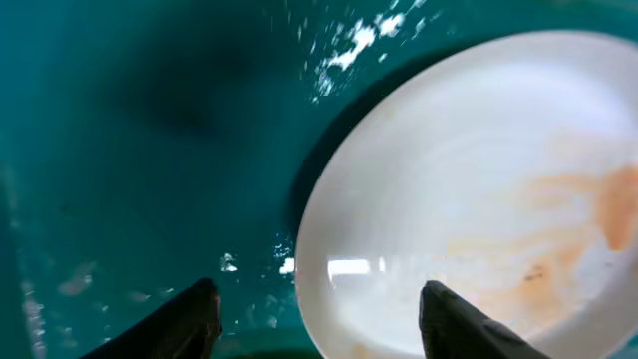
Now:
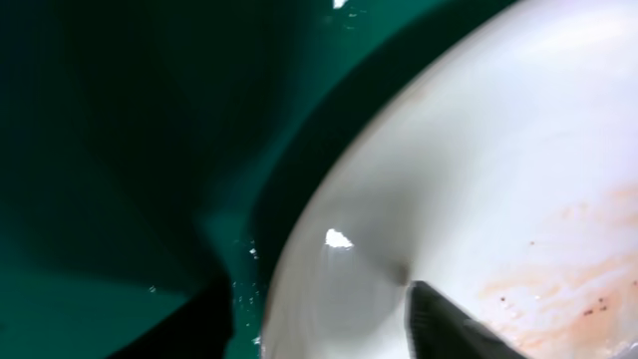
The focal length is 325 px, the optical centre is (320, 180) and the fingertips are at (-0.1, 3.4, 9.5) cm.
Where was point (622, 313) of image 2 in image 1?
[556, 281]
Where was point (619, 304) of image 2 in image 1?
[551, 273]
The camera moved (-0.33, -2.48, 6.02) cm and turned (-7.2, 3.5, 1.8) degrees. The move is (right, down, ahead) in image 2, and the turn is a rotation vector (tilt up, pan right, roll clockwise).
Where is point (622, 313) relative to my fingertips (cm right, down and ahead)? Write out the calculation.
Same point in image 1: (556, 281)
Lens distortion: small
Corrected for the turn = (556, 281) rotated by (7.2, -3.5, -1.8) degrees = (523, 228)
Parallax in x = 523 - 622 = -99 px
Pixels from centre = 523 - 320 = 203 px
Depth = (focal length * move right - pixels from centre * move ahead) / parallax = (325 * (-0.33) - 203 * 6.02) / (-99) = (-107.25 - 1222.06) / (-99) = -1329.31 / (-99) = 13.4 cm
Right of the camera ~ 12.6 cm
Down from the camera ~ 5.6 cm
Offset = (right, down, depth) - fingertips = (12.6, 5.6, 13.4) - (-0.1, 3.4, 9.5) = (12.7, 2.2, 3.9) cm
Between the fingers? no
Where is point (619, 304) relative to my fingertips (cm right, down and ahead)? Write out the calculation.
Same point in image 1: (551, 273)
Lens distortion: small
Corrected for the turn = (551, 273) rotated by (7.2, -3.5, -1.8) degrees = (519, 221)
Parallax in x = 519 - 619 = -100 px
Pixels from centre = 519 - 320 = 199 px
Depth = (focal length * move right - pixels from centre * move ahead) / parallax = (325 * (-0.33) - 199 * 6.02) / (-100) = (-107.25 - 1197.98) / (-100) = -1305.23 / (-100) = 13.1 cm
Right of the camera ~ 12.2 cm
Down from the camera ~ 5.1 cm
Offset = (right, down, depth) - fingertips = (12.2, 5.1, 13.1) - (-0.1, 3.4, 9.5) = (12.3, 1.7, 3.6) cm
Between the fingers? no
